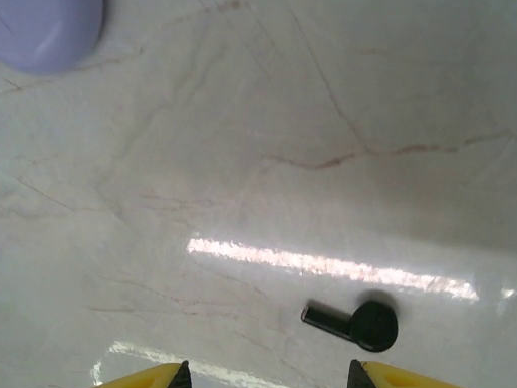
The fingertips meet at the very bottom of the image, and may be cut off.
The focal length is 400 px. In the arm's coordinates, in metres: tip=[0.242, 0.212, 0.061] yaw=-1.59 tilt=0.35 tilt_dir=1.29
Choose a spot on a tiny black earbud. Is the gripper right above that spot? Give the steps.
Tiny black earbud: at (370, 328)
Going straight down, the gripper lands at: (317, 282)
Offset right in the image ≈ 0.020 m
Offset up in the image ≈ -0.009 m
Image right, in the arm's axes = (cos(yaw), sin(yaw)) = (cos(-1.59), sin(-1.59)) = (-0.019, -1.000)
Image up, in the arm's axes = (-sin(yaw), cos(yaw)) = (1.000, -0.019)
Move = offset right · image right + offset up · image up = 0.020 · (-0.019, -1.000) + (-0.009) · (1.000, -0.019) = (-0.009, -0.020) m
Target = tip + move = (0.242, 0.212) + (-0.009, -0.020) = (0.233, 0.192) m
Length of the move = √((-0.009)² + (-0.020)²) = 0.022 m
Lined up (within 0.02 m)? 0.022 ≥ 0.02, so no
